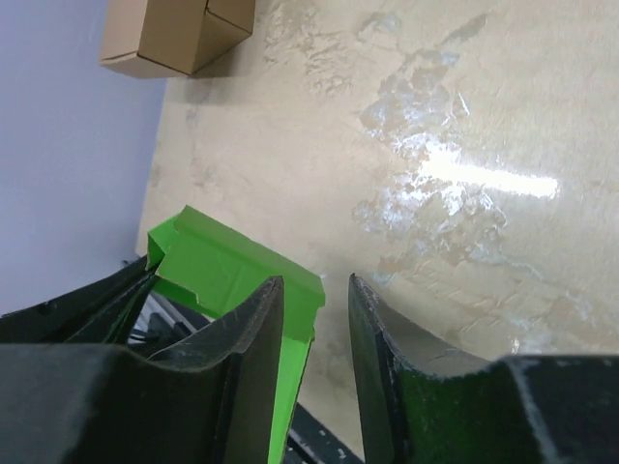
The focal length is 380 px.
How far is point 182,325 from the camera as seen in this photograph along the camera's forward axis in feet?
1.773

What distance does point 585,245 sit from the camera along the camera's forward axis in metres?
0.202

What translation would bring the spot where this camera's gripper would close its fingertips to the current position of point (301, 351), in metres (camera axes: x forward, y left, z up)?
(0.032, 0.006, -0.036)

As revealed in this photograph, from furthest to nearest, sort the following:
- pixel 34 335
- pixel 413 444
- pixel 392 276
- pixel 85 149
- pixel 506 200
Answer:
1. pixel 85 149
2. pixel 392 276
3. pixel 506 200
4. pixel 34 335
5. pixel 413 444

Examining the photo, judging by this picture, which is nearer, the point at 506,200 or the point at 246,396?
the point at 246,396

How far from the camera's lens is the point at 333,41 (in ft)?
1.179

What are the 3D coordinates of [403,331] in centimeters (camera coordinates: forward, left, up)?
(8.9, -2.0, -2.2)

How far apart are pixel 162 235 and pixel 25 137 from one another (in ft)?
1.883

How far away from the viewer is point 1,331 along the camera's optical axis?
0.184 metres

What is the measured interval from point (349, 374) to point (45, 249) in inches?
23.44

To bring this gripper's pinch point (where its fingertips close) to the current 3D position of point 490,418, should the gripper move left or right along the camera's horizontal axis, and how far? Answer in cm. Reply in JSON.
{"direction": "right", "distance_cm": 1.7}

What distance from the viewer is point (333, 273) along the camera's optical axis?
335mm

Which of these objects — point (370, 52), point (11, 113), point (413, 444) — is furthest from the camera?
point (11, 113)

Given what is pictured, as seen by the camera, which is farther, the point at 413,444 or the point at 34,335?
the point at 34,335

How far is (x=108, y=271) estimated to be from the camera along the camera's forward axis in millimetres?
714

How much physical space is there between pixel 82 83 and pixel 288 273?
24.34 inches

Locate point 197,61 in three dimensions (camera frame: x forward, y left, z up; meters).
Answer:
(0.543, 0.172, 0.254)

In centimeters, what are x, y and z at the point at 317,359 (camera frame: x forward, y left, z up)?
(33.9, 0.0, -10.8)

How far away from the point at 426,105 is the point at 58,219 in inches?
25.02

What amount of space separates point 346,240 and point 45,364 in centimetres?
29.8

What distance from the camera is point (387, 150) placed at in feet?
0.994

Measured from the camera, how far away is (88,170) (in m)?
0.647

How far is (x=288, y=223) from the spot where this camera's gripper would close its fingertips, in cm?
23.9

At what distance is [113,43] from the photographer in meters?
0.465

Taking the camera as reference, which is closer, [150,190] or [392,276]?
[392,276]

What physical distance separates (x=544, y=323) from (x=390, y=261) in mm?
111

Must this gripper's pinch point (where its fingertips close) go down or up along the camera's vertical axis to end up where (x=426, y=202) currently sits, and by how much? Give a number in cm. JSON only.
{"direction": "up", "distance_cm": 4.3}
